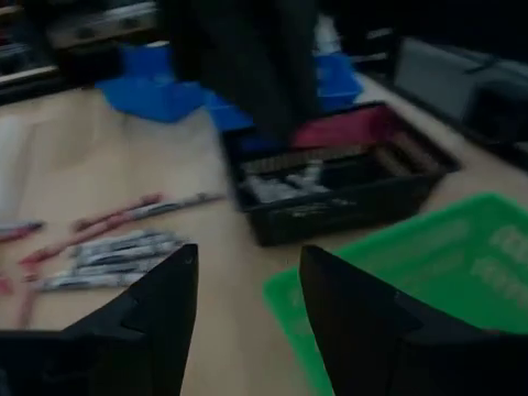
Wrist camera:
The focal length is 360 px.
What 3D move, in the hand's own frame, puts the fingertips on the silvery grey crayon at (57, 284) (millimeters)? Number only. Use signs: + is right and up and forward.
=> -134, -96, 134
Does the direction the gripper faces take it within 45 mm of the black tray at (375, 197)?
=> no
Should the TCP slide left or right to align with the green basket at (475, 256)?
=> right
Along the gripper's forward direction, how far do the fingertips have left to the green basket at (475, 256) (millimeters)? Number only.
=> 96
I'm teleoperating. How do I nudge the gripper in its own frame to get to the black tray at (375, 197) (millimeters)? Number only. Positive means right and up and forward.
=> 97, -26, 135
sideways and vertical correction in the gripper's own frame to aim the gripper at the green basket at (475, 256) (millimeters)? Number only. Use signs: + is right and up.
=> 147, -51
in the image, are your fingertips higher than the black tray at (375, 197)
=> no
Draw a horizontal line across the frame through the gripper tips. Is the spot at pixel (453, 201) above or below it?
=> above
